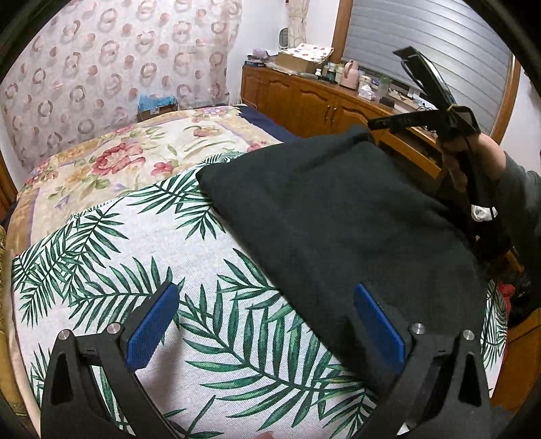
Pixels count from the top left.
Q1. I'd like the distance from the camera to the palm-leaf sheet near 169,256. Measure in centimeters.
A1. The palm-leaf sheet near 169,256 sits about 15.0 centimeters away.

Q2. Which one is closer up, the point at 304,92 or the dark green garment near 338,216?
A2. Should be the dark green garment near 338,216.

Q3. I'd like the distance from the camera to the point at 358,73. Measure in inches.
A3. It's roughly 44.2 inches from the lens.

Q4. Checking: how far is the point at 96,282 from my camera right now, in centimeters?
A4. Approximately 12.2 centimeters.

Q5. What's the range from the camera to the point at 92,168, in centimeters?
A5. I'd estimate 64.5 centimeters.

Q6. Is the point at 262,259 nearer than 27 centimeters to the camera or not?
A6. Yes.

